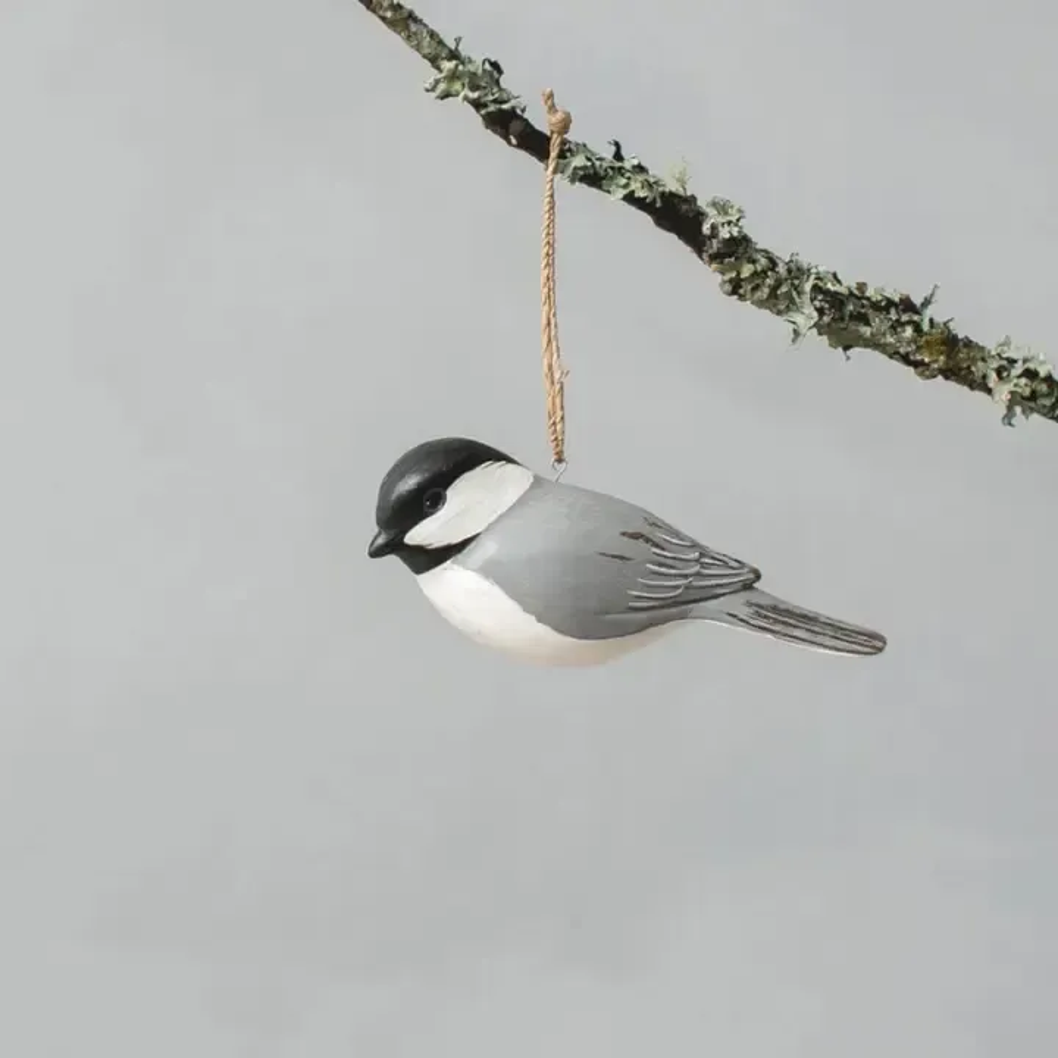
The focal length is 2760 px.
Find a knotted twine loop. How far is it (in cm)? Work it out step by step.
Location: (550, 291)
Endpoints: (550, 91), (559, 473)
Apparent size = sqrt((559 - 550)**2 + (473 - 91)**2) = 382 px
Actual size ~ 9.0 cm
Distance from the camera = focal length * actual size / apparent size = 2760 * 9.0 / 382 = 65.0 cm
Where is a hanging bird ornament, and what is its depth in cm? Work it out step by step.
Location: (566, 537)
Endpoints: (420, 444), (866, 656)
Apparent size = sqrt((866 - 420)**2 + (656 - 444)**2) = 494 px
Actual size ~ 11.1 cm
Distance from the camera = focal length * actual size / apparent size = 2760 * 11.1 / 494 = 62.0 cm
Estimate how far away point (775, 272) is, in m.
0.63
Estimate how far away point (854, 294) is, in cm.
63.1
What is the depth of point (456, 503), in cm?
62.4
